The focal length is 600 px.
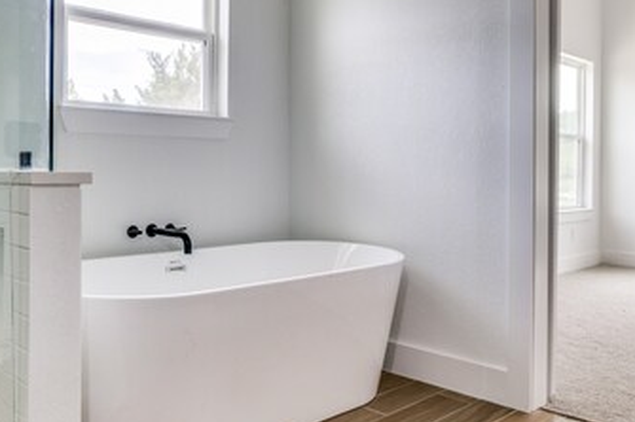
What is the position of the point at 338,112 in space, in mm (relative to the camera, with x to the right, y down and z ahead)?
(100, -541, 3323)

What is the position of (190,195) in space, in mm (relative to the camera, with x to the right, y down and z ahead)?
(-662, -80, 3051)

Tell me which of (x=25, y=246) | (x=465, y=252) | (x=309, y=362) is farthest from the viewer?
(x=465, y=252)

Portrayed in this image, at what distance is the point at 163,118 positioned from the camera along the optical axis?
9.47 feet

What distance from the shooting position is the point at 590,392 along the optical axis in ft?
9.57

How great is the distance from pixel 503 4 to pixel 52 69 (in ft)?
6.38

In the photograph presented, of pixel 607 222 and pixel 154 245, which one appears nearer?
pixel 154 245

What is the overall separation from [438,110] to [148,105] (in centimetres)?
141

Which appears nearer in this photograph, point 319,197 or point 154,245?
point 154,245

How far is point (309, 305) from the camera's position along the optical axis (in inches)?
88.7

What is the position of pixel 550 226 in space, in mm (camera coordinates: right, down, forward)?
(961, 58, 2717)

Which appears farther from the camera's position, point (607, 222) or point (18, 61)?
point (607, 222)

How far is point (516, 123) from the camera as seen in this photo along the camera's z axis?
2637mm

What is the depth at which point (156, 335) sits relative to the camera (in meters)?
1.82

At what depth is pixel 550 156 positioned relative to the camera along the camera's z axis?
2686 mm

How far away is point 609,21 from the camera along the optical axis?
6.51 meters

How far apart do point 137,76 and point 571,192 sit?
193 inches

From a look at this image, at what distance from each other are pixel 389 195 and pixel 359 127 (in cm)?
41

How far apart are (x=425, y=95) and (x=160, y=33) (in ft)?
4.47

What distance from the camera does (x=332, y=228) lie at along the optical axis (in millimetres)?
3383

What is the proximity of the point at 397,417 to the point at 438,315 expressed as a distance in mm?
573

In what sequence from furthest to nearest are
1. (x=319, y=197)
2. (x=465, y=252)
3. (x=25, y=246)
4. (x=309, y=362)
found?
(x=319, y=197) → (x=465, y=252) → (x=309, y=362) → (x=25, y=246)

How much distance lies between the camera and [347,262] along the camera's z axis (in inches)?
122
